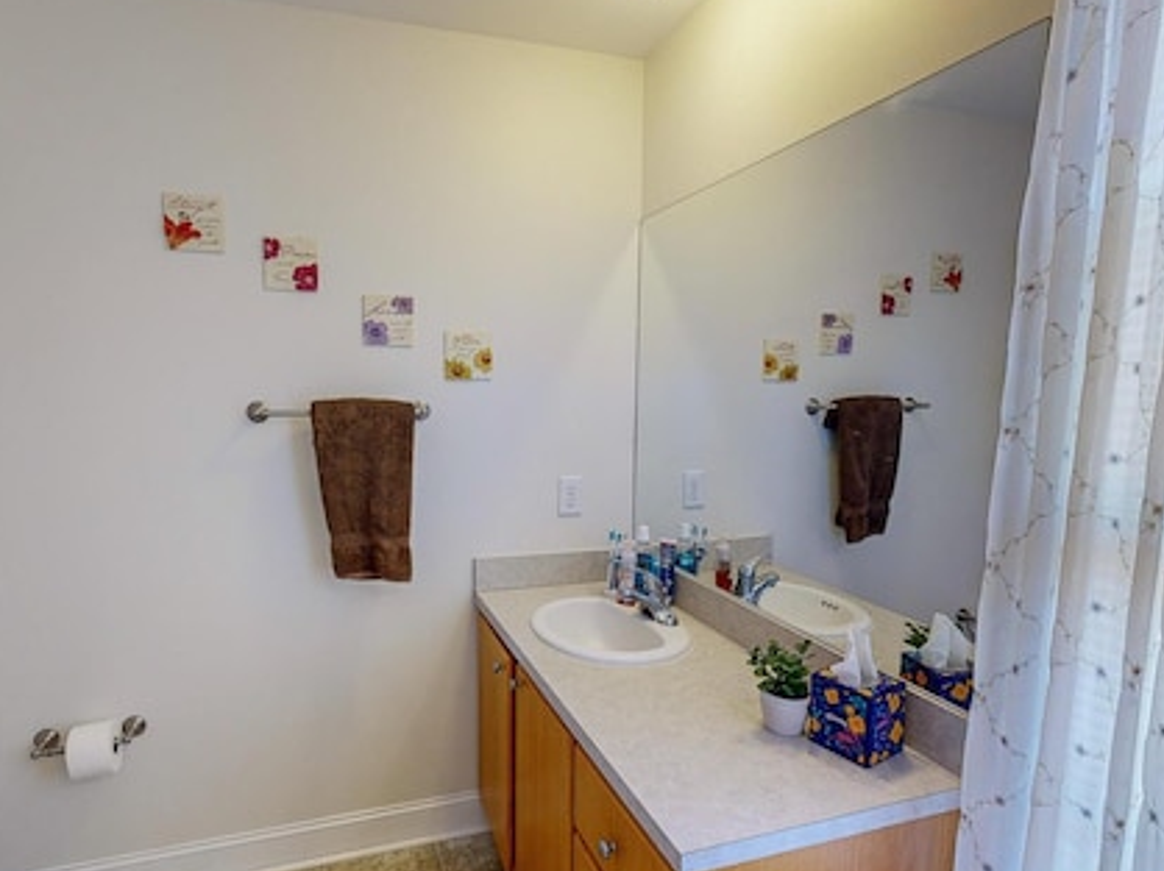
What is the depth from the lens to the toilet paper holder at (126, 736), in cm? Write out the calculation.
Edges: (30, 747), (147, 729)
Physical size parallel to the image plane ≈ 31.8 cm
Apparent size = sqrt((147 - 30)^2 + (747 - 729)^2) = 118 px
Focal length ≈ 670 px
Distance from the camera = focal length * physical size / apparent size = 670 * 31.8 / 118 = 180.6 cm
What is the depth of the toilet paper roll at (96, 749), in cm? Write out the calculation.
Edges: (93, 721), (93, 778)
Physical size parallel to the image plane ≈ 14.8 cm
Apparent size = 778 - 721 = 57 px
Distance from the camera = focal length * physical size / apparent size = 670 * 14.8 / 57 = 174.0 cm
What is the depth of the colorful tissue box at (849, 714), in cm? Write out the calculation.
Edges: (806, 719), (906, 719)
Physical size parallel to the image plane ≈ 17.5 cm
Apparent size = 906 - 806 = 100 px
Distance from the camera = focal length * physical size / apparent size = 670 * 17.5 / 100 = 117.2 cm
